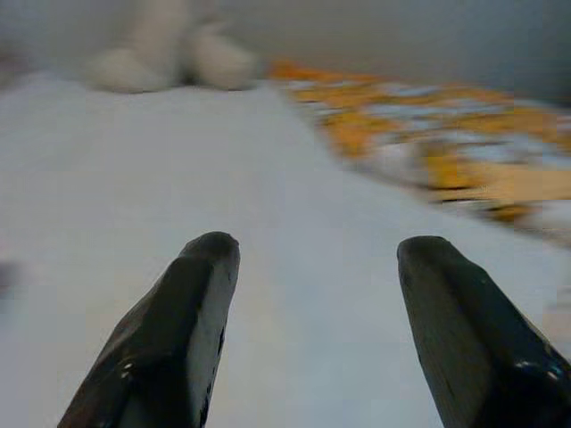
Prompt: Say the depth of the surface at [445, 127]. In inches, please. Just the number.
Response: 33.0

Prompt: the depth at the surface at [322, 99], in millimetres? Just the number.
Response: 1001

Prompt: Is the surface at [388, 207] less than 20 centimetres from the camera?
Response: nope

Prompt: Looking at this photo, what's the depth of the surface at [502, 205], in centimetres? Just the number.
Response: 48.3

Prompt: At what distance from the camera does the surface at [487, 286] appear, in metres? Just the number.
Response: 0.073

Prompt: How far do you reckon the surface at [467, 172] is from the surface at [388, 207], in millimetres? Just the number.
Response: 147

